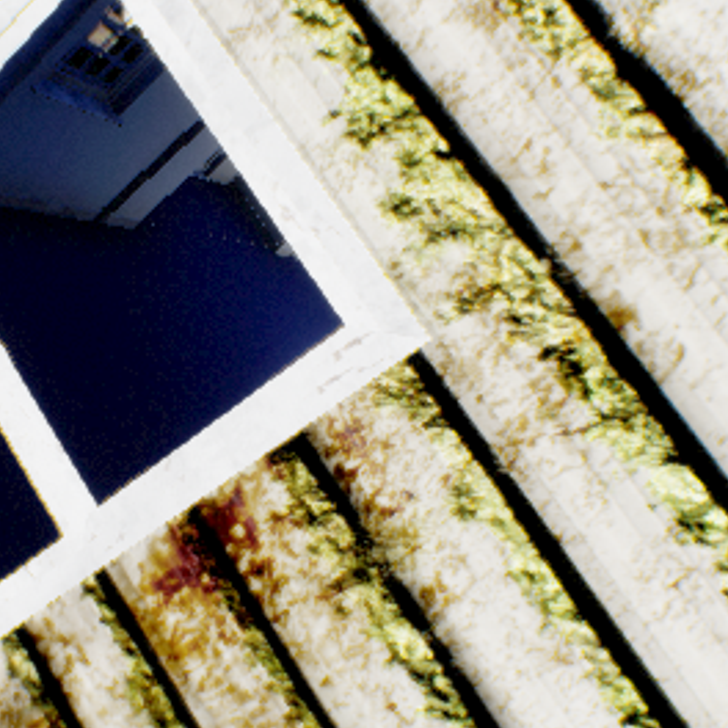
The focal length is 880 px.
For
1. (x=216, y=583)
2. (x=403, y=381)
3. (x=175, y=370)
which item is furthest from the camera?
(x=175, y=370)

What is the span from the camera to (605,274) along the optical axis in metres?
1.43

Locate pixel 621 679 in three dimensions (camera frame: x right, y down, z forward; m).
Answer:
(0.38, 0.49, 1.45)

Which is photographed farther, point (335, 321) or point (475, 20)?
point (335, 321)

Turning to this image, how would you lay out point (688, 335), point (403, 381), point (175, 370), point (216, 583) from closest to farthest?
point (688, 335) < point (403, 381) < point (216, 583) < point (175, 370)

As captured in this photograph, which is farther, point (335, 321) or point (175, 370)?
point (335, 321)

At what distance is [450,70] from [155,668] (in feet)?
3.94

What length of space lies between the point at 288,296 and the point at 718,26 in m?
9.64

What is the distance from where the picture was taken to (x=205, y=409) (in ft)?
22.7

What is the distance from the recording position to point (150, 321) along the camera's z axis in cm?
705

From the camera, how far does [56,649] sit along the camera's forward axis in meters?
1.71

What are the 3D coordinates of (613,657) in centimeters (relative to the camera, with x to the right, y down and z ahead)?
(37, 46, 145)

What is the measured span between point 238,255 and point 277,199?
8.83 meters

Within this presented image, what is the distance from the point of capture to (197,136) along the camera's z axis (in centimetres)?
718

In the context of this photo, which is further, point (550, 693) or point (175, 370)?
point (175, 370)

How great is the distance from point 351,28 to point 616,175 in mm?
484

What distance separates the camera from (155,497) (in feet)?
5.33

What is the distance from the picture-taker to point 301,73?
1.53 meters

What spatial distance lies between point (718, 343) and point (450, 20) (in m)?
0.63

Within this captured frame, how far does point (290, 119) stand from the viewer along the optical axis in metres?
1.54

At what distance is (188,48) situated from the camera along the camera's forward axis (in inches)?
61.6

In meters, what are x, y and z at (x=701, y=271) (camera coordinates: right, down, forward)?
(0.47, -0.13, 1.40)

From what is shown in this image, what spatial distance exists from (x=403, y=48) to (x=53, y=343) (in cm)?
459
